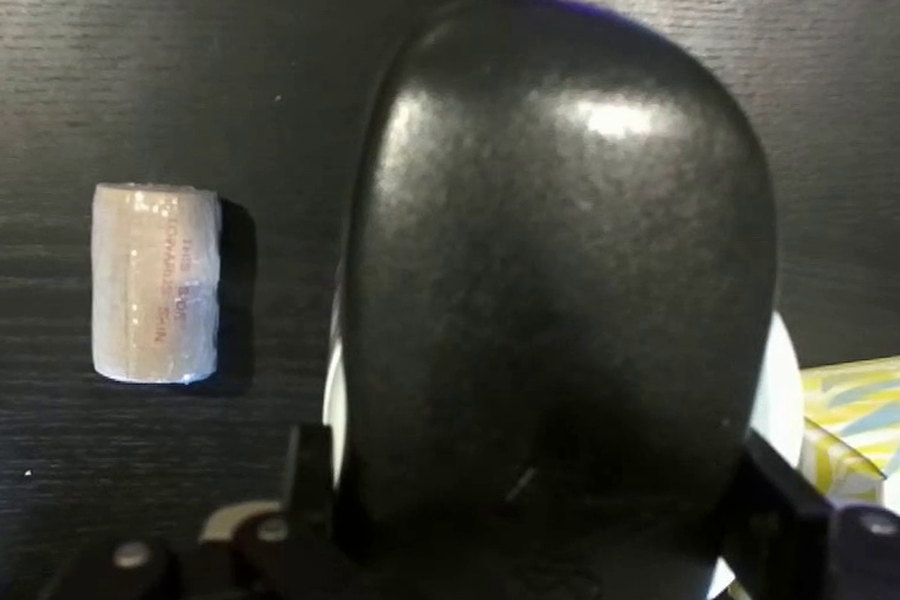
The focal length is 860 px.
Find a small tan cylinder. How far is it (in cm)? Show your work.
Pixel: (154, 221)
Edges: (152, 383), (157, 186)
Apparent size = sqrt((157 - 152)^2 + (383 - 186)^2) = 197 px
True size ≈ 7.9 cm
Depth = focal length * true size / apparent size = 860 * 7.9 / 197 = 34.5 cm
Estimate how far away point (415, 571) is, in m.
0.140
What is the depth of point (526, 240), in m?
0.127
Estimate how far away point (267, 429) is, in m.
0.406
